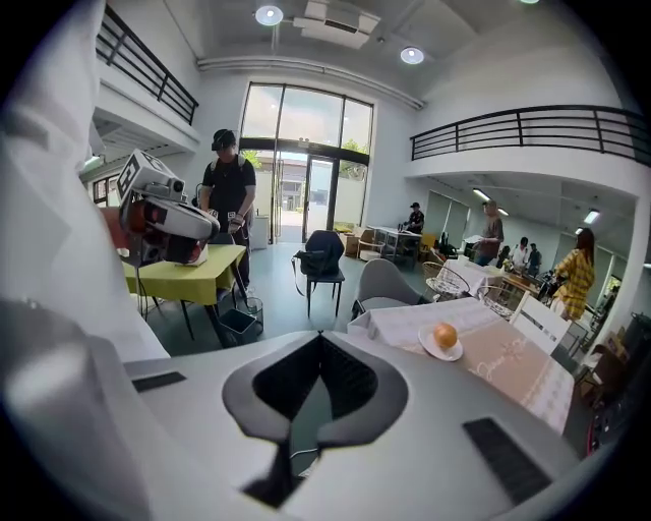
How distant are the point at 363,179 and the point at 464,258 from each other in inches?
140.37

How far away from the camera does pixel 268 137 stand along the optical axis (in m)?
3.18

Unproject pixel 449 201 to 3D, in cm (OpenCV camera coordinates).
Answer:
(487.4, -219.3, 486.2)

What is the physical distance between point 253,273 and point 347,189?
3401 millimetres

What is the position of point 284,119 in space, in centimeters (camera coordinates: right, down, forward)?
(-104.9, -359.0, 311.6)

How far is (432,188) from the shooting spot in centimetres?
447.6

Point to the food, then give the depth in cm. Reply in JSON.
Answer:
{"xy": [446, 335], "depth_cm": 33.9}

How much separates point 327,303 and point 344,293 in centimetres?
38.1

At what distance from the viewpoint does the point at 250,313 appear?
1.26 metres

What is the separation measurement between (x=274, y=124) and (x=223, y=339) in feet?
15.13

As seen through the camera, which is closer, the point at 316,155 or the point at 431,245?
the point at 316,155

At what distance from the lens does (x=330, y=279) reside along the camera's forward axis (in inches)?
59.40

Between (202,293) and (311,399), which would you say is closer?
(202,293)

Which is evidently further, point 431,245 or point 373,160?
point 431,245

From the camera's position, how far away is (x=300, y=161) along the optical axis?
3.64m

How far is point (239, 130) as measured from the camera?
9.278 feet

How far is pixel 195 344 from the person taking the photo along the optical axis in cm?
98.7

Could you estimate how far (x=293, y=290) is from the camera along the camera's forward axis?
6.825 feet
